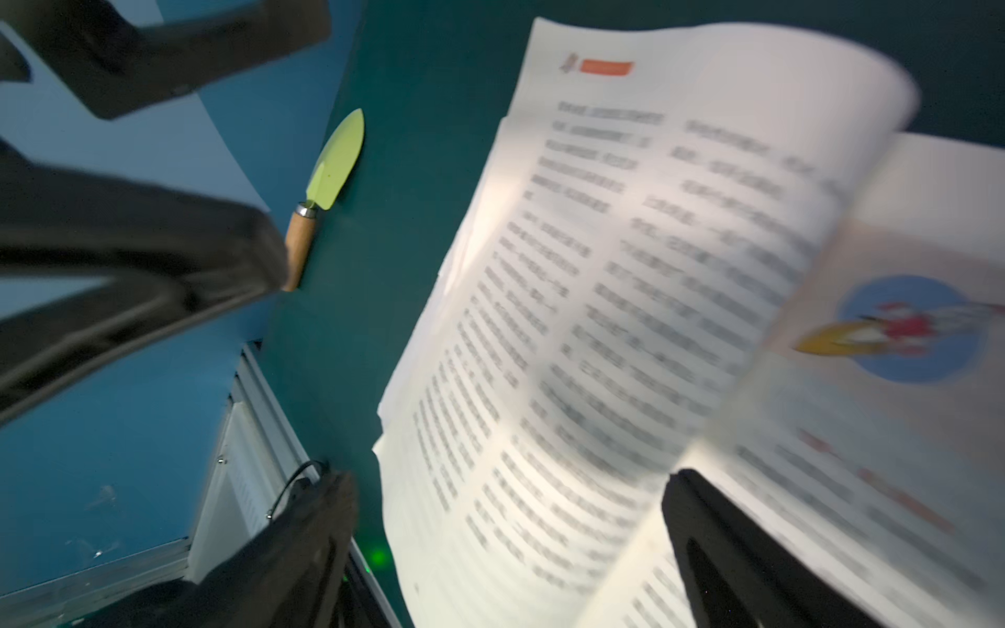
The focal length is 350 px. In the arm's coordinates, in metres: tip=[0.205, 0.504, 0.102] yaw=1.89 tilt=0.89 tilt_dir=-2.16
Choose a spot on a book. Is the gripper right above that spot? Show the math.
Book: pixel (717, 295)
Going straight down, the gripper lands at: (612, 454)
Gap right in the picture ≈ 0.047 m
Gap up in the picture ≈ 0.060 m
Picture right, in the arm's axes = (cos(yaw), sin(yaw)) = (cos(1.89), sin(1.89)) = (-0.314, 0.949)
Picture up, in the arm's axes = (-sin(yaw), cos(yaw)) = (-0.949, -0.314)
Move = gap right · picture right + gap up · picture up = 0.047 · (-0.314, 0.949) + 0.060 · (-0.949, -0.314) = (-0.072, 0.026) m
Target = tip + move = (0.205, 0.504) + (-0.072, 0.026) = (0.133, 0.530) m
Distance to move = √((-0.072)² + 0.026²) = 0.077 m
Lined up (within 0.02 m)? 0.077 ≥ 0.02, so no
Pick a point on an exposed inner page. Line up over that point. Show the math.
Exposed inner page: pixel (699, 153)
Going straight down, the gripper lands at: (612, 454)
Gap right in the picture ≈ 0.048 m
Gap up in the picture ≈ 0.110 m
Picture right, in the arm's axes = (cos(yaw), sin(yaw)) = (cos(1.89), sin(1.89)) = (-0.314, 0.949)
Picture up, in the arm's axes = (-sin(yaw), cos(yaw)) = (-0.949, -0.314)
Move = gap right · picture right + gap up · picture up = 0.048 · (-0.314, 0.949) + 0.110 · (-0.949, -0.314) = (-0.119, 0.011) m
Target = tip + move = (0.205, 0.504) + (-0.119, 0.011) = (0.086, 0.515) m
Distance to move = √((-0.119)² + 0.011²) = 0.120 m
Lined up to begin with (within 0.02 m)? 0.120 ≥ 0.02, so no
